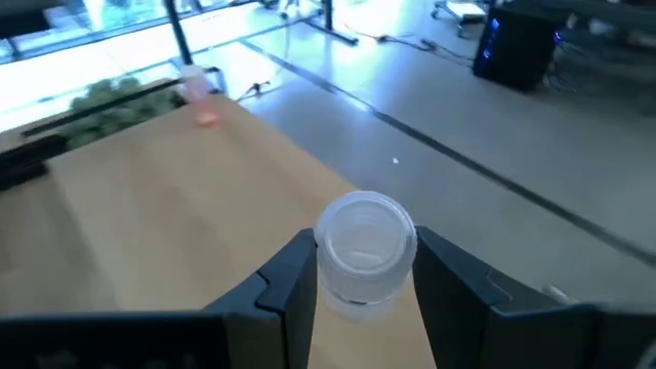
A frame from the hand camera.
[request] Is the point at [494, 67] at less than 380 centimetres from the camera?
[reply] Yes
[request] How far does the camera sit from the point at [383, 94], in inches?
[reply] ~89 inches
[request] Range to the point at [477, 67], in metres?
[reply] ~2.44 metres
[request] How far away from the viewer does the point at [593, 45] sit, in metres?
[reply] ~2.44 metres
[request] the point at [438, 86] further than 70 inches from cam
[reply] Yes
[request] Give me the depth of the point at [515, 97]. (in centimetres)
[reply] ~222 centimetres
